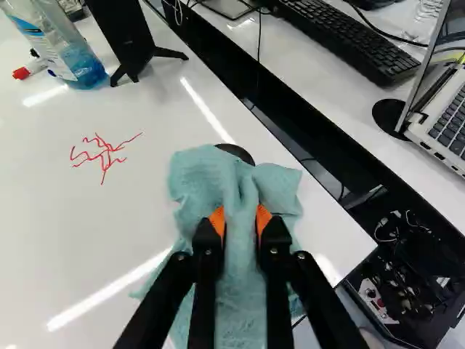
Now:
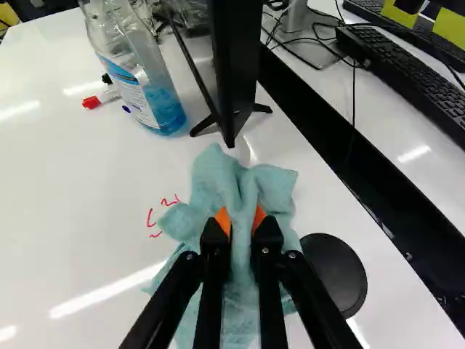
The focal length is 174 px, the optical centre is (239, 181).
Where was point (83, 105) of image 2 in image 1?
[14, 76]
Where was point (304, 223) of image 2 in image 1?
[209, 138]
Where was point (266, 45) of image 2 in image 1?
[186, 4]
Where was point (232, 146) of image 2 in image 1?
[137, 79]
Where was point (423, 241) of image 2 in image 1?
[320, 146]
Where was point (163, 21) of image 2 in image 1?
out of view
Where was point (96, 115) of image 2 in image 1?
[26, 84]
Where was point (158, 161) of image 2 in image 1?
[81, 110]
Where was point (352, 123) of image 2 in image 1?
[257, 58]
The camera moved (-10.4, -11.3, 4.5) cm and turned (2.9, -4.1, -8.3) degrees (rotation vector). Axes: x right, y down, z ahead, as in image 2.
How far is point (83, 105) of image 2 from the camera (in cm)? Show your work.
Match in image 1: (14, 76)
Lens distortion: too large to triangulate
Estimated depth ≈ 31.7 cm
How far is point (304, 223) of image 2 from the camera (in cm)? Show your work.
Match in image 1: (209, 138)
Lens distortion: small
With the camera's turn undone = (209, 138) rotated by (-2.9, 4.1, 8.3) degrees = (228, 145)
Shift in y = 145 - 223 = -78 px
Pixels from centre = 145 - 181 = -36 px
Depth = (focal length · move down - pixels from centre · move ahead) / shift = (174 · (-11.3) - (-36) · 4.5) / (-78) = (-1966.2 - (-162)) / (-78) = -1804.2 / (-78) = 23.1 cm
